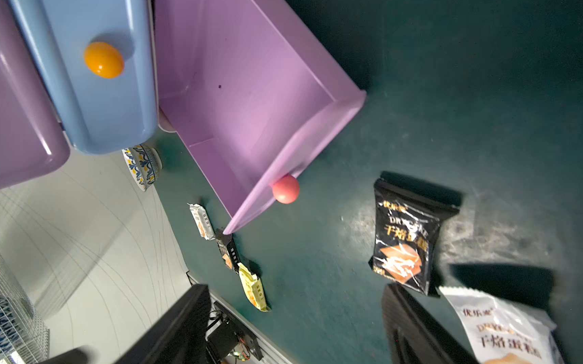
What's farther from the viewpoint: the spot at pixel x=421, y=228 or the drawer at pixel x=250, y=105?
the drawer at pixel x=250, y=105

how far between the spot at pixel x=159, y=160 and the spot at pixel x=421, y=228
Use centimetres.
57 centimeters

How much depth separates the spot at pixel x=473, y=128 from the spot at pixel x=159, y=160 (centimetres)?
42 centimeters

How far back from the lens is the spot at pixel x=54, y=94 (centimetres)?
16 centimeters

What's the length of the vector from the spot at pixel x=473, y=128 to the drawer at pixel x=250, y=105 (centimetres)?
19 centimeters

